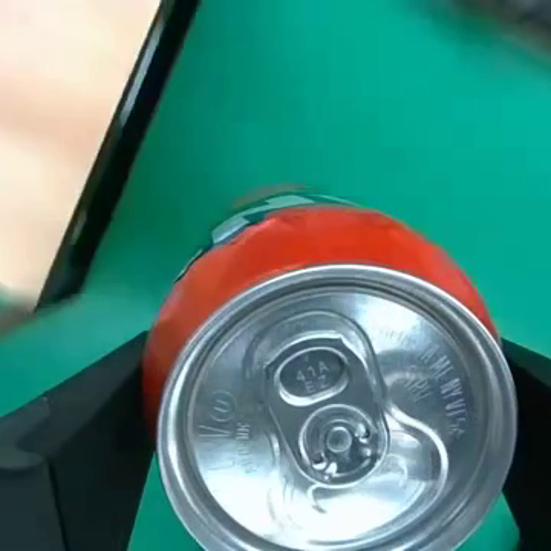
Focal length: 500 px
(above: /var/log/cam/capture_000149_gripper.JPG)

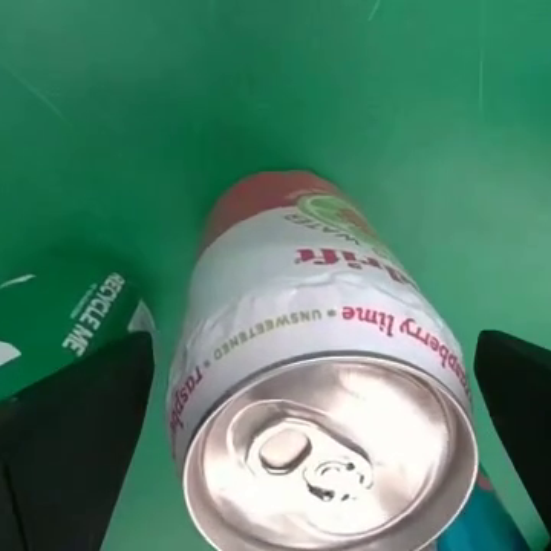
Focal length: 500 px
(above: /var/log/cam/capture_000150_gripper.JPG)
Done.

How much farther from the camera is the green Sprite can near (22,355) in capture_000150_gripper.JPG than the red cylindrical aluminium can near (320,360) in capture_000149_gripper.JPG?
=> 5.0 cm
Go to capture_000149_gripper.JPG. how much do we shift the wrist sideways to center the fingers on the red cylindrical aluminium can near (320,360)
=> left 0.4 cm
